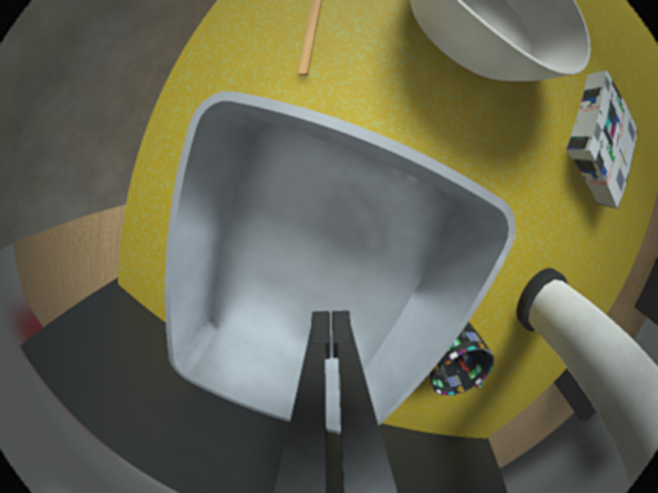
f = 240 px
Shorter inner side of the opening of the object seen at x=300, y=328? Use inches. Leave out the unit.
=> 8.0
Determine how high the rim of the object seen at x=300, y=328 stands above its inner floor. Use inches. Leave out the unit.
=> 3.5
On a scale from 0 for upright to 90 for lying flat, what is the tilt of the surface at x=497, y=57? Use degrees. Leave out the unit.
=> 6
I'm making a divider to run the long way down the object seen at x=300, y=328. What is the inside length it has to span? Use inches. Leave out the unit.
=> 9.5
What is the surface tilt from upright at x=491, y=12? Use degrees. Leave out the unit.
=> 90
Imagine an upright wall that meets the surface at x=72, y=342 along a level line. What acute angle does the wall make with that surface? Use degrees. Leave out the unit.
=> 0
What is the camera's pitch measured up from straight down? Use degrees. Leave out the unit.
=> 19
